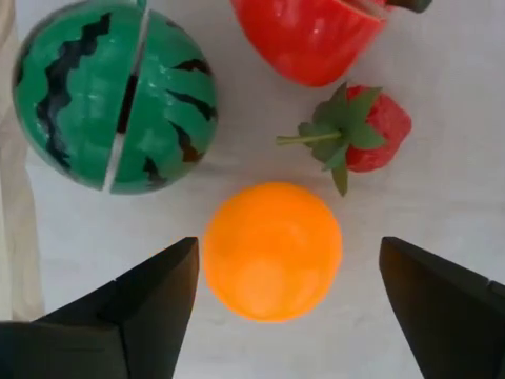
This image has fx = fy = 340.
**Panning a tight window horizontally from the strawberry at (355, 133) toward the orange toy fruit at (273, 237): is that a pan to the left or right?**
Left

**If the strawberry at (355, 133) were nudged slightly to the left from the camera's view, would the strawberry at (355, 133) and the orange toy fruit at (273, 237) end up closer together or further apart?**
Closer together

**Which has less clearance from the photo's bottom edge, the orange toy fruit at (273, 237) or the strawberry at (355, 133)?**
The orange toy fruit

